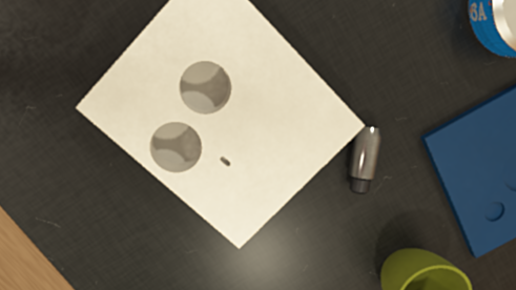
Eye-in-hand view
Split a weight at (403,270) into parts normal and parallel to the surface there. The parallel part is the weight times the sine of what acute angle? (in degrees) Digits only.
88
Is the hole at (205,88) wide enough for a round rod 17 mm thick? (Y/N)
Y.
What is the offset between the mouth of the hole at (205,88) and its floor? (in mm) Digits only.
26
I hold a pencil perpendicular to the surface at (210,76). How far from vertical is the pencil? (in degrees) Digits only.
0
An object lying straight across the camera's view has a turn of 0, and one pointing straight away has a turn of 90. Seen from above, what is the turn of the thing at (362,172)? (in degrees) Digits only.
84
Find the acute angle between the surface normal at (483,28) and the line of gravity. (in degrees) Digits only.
90
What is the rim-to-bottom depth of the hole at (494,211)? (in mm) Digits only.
3
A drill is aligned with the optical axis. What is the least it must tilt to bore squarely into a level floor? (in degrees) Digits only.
14
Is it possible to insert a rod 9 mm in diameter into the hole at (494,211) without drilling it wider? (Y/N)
Y.
